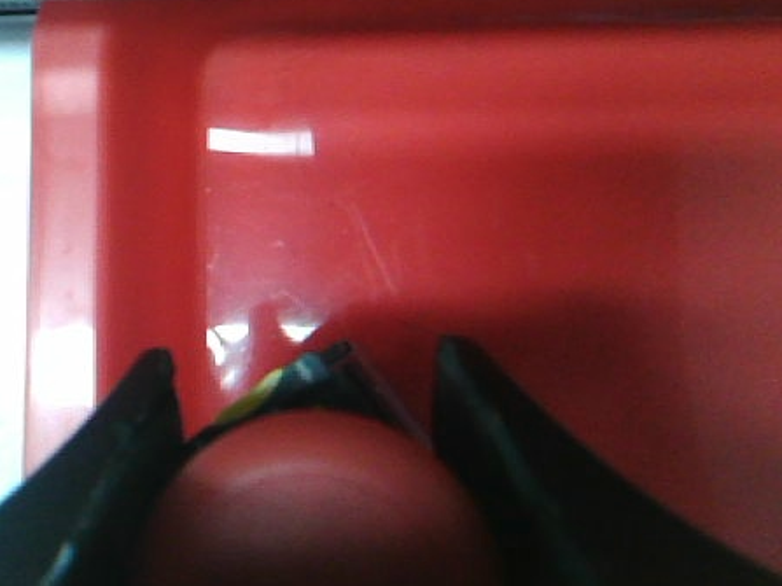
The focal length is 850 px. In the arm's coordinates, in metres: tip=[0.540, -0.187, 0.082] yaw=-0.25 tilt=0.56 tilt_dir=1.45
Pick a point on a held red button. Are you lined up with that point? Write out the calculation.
Held red button: at (317, 522)
Spot straight below the gripper: (317, 412)
Offset right in the image ≈ 0.002 m
Offset up in the image ≈ -0.008 m
Image right, in the arm's axes = (cos(yaw), sin(yaw)) = (cos(-0.25), sin(-0.25)) = (0.969, -0.247)
Image up, in the arm's axes = (-sin(yaw), cos(yaw)) = (0.247, 0.969)
Move = offset right · image right + offset up · image up = 0.002 · (0.969, -0.247) + (-0.008) · (0.247, 0.969) = (0.000, -0.008) m
Goal = tip + move = (0.540, -0.187) + (0.000, -0.008) = (0.540, -0.195) m
Distance to move = √(0.000² + (-0.008)²) = 0.008 m
Lined up (within 0.02 m)? 0.008 < 0.02, so yes
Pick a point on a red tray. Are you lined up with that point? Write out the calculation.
Red tray: at (532, 165)
Spot straight below the gripper: (317, 412)
Offset right in the image ≈ 0.040 m
Offset up in the image ≈ 0.042 m
Image right, in the arm's axes = (cos(yaw), sin(yaw)) = (cos(-0.25), sin(-0.25)) = (0.969, -0.247)
Image up, in the arm's axes = (-sin(yaw), cos(yaw)) = (0.247, 0.969)
Move = offset right · image right + offset up · image up = 0.040 · (0.969, -0.247) + 0.042 · (0.247, 0.969) = (0.049, 0.031) m
Goal = tip + move = (0.540, -0.187) + (0.049, 0.031) = (0.589, -0.156) m
Distance to move = √(0.049² + 0.031²) = 0.058 m
Lined up (within 0.02 m)? 0.058 ≥ 0.02, so no
